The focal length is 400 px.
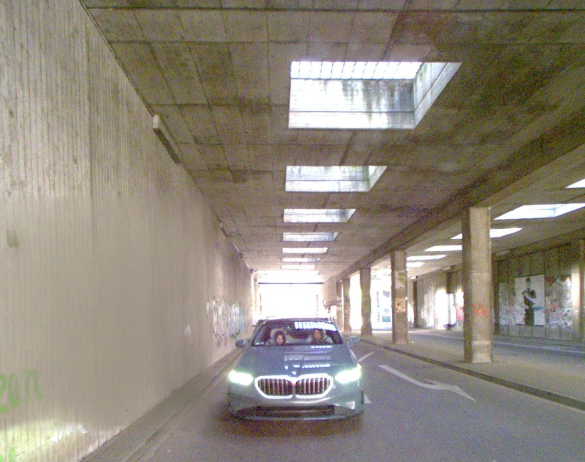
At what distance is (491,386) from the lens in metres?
7.99

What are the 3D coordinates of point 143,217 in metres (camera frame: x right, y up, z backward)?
(-2.39, 0.18, -6.54)

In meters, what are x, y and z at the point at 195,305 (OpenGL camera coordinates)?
(-2.48, -1.87, -9.99)

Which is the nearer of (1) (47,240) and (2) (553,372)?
(1) (47,240)

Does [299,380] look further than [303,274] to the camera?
No

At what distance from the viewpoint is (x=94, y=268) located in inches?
182

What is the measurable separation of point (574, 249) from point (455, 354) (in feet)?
30.6

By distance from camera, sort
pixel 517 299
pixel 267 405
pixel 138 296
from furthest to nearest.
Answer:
pixel 517 299
pixel 138 296
pixel 267 405

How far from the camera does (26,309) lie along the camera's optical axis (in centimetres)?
328

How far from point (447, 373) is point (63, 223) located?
9422 mm

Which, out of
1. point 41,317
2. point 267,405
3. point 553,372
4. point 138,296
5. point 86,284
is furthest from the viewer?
point 553,372

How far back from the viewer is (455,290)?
3090 centimetres

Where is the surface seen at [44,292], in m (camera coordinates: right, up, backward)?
(-2.26, -0.56, -3.57)

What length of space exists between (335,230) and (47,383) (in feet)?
44.2

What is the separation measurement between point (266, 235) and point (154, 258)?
33.4ft

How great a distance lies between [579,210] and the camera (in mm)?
14388

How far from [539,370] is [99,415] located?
10569 millimetres

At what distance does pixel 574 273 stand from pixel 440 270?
1517 centimetres

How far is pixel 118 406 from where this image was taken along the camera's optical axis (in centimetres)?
483

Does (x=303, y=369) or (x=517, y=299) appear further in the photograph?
(x=517, y=299)

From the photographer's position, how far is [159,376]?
21.5 feet

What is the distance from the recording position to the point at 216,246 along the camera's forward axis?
45.5 feet

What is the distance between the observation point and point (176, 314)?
805cm
